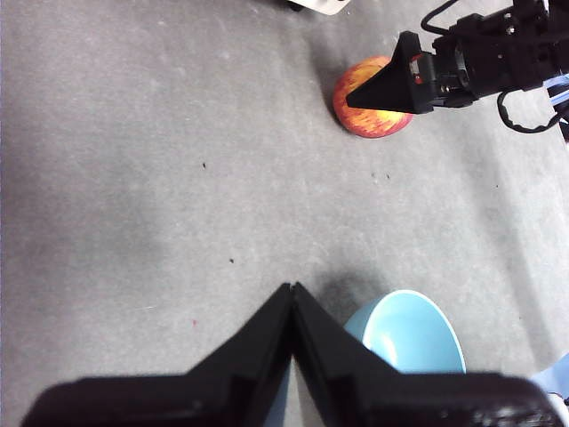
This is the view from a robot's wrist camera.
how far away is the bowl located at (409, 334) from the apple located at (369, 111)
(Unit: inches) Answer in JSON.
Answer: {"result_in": 8.0}
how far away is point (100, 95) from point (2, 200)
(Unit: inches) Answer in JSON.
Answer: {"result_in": 3.6}
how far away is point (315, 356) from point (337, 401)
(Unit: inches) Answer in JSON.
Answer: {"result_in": 0.8}
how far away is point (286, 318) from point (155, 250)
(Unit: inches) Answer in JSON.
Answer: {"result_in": 6.8}
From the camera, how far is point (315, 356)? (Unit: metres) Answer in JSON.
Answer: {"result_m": 0.085}
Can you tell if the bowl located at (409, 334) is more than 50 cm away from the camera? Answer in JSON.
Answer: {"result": false}
